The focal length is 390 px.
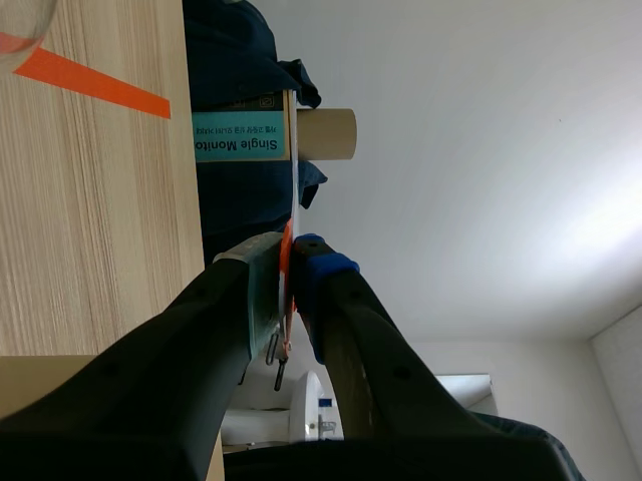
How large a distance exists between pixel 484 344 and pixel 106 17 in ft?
8.26

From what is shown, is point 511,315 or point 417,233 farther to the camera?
point 511,315

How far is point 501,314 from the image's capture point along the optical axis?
2055 mm

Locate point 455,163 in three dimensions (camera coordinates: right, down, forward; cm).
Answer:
(39.6, -23.0, 120.4)

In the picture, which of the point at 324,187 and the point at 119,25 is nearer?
the point at 119,25

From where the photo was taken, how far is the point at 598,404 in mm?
2176

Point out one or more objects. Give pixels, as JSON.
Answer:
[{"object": "paddle", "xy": [296, 195]}]

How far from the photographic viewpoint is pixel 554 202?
1.33 meters

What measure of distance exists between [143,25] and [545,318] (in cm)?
226.6

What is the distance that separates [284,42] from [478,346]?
2124 millimetres

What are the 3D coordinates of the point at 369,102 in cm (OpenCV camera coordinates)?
(11.3, -36.1, 103.9)

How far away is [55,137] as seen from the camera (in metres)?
0.24

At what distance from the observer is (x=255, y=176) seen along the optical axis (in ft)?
1.74

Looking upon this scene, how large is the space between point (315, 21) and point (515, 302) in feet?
5.40

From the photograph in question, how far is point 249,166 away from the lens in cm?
52.9

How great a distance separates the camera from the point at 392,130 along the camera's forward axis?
1112mm

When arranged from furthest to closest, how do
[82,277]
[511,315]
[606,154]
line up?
[511,315] → [606,154] → [82,277]

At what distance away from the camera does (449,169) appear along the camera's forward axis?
1225 mm
